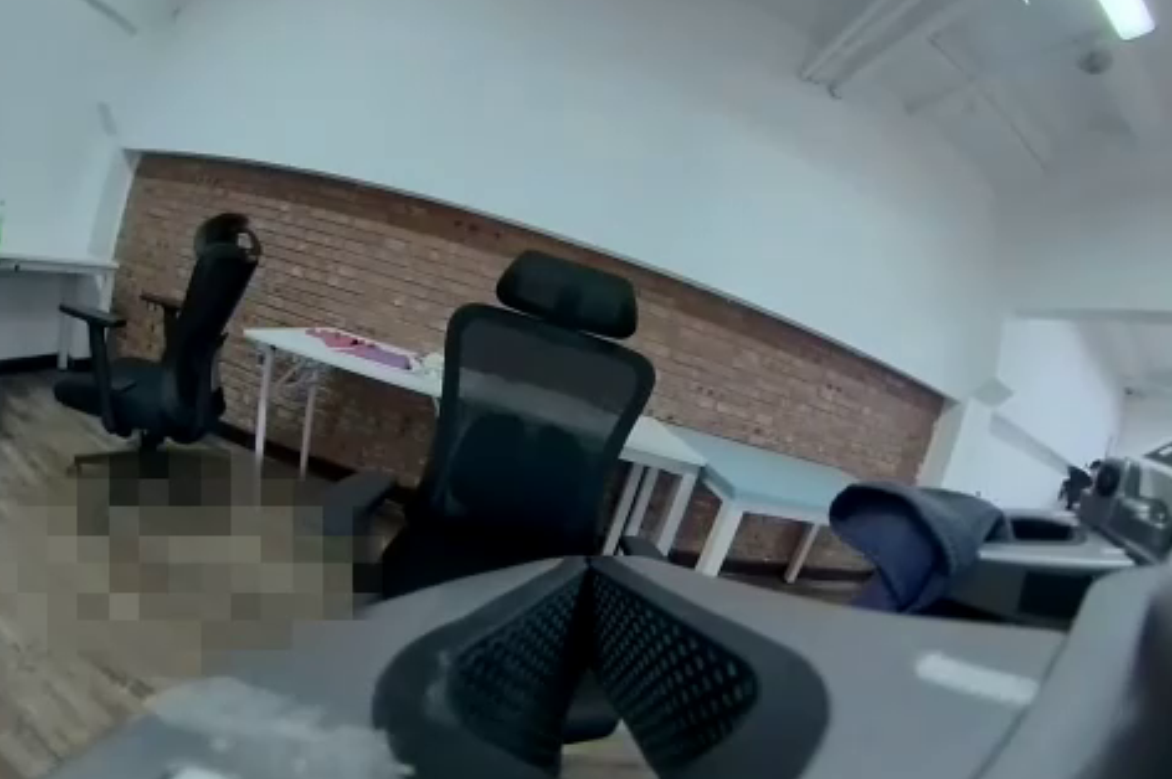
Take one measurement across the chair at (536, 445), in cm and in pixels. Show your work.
Actual size: about 42.7 cm
Opposite edges: (437, 416), (613, 468)
Size in pixels = sqrt((613 - 437)^2 + (468 - 416)^2) = 184 px
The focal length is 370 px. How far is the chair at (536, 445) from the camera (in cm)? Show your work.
Distance = focal length * actual size / size in pixels = 370 * 42.7 / 184 = 85.9 cm
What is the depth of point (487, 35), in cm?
130.2
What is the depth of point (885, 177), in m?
1.577
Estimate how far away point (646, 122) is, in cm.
143.1
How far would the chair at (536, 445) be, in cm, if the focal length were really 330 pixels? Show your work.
Distance = focal length * actual size / size in pixels = 330 * 42.7 / 184 = 76.6 cm
